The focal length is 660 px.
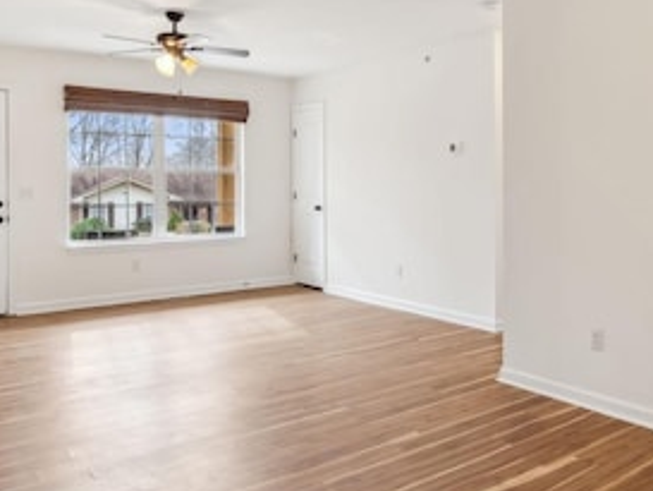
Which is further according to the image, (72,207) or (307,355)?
(72,207)

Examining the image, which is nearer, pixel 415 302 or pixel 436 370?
pixel 436 370

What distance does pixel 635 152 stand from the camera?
3.27 m

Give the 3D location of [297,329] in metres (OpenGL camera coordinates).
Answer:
(-0.20, -0.70, -5.93)

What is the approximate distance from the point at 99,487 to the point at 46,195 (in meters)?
4.63

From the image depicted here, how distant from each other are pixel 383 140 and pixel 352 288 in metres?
1.70

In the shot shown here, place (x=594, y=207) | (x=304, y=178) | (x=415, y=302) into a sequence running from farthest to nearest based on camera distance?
(x=304, y=178)
(x=415, y=302)
(x=594, y=207)

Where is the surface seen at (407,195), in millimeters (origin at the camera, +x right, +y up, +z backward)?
(838, 508, -6496)

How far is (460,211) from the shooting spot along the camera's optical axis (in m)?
5.85

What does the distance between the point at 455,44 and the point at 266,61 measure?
2.23 meters

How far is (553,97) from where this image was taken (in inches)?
145

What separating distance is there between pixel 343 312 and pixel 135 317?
1.93 metres

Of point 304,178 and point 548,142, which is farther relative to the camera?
point 304,178

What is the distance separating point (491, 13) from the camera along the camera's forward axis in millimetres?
4830

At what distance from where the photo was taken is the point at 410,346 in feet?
17.0

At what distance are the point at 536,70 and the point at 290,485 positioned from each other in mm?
2615

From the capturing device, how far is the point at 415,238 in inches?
253

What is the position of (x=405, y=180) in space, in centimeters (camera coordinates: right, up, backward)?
(82, 65, -651)

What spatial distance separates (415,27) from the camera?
17.7 feet

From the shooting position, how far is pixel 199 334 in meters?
5.89

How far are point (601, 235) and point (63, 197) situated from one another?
5.51 meters

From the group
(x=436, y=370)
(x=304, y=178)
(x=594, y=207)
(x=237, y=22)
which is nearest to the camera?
(x=594, y=207)

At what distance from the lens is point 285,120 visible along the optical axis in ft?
27.3
